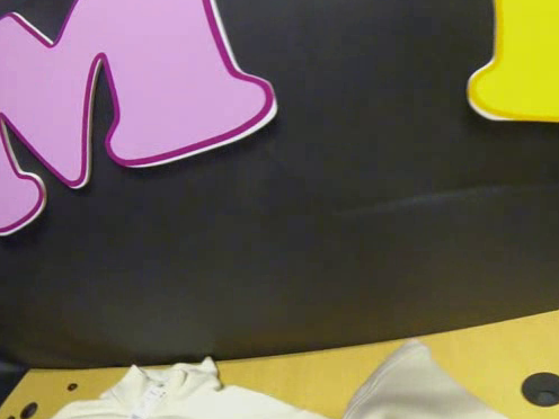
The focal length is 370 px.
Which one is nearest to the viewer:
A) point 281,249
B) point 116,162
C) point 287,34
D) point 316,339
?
point 287,34

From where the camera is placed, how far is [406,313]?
0.38m

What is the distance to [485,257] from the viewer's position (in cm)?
32.7

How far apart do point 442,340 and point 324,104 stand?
1.141 ft

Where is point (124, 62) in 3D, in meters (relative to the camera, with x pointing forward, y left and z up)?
(0.262, 0.135, 0.145)

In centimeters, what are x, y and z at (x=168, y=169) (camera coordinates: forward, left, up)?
(30.2, 9.6, 4.2)

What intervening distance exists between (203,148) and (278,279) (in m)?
0.17

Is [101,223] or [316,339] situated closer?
[101,223]

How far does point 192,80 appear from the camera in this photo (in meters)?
0.27

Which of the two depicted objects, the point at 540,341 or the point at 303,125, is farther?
the point at 540,341

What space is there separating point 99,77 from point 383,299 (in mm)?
382

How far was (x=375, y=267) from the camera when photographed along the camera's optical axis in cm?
34.6

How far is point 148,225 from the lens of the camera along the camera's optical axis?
0.33m

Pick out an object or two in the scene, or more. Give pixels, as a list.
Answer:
- sleeve [415, 415]

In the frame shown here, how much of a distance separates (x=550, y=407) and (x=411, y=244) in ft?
0.80

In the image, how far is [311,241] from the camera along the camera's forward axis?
0.34m

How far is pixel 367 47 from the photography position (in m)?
0.25

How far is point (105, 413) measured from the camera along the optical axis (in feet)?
1.38
